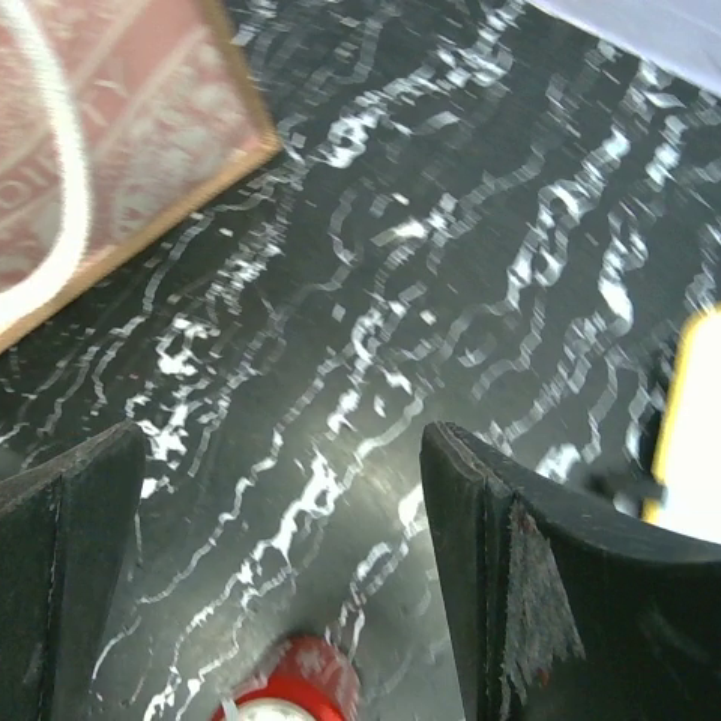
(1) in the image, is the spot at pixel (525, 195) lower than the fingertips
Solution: no
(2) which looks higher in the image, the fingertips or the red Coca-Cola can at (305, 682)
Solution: the fingertips
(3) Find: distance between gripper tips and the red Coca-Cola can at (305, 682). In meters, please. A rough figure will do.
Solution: 0.16
